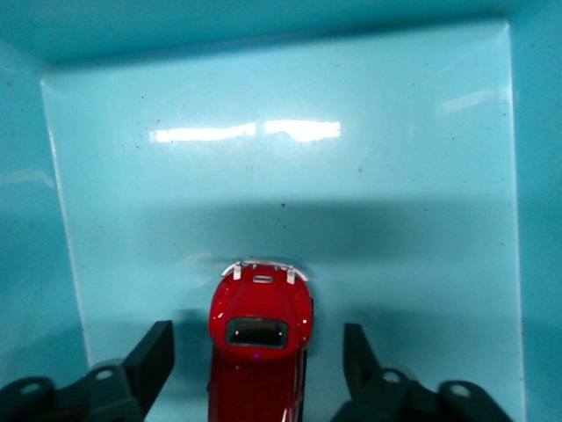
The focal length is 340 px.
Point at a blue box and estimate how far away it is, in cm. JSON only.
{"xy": [370, 144], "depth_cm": 15.9}
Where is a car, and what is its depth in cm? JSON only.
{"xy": [262, 305], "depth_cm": 14.0}
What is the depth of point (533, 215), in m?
0.150
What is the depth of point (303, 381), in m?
0.160
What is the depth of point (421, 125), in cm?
15.7
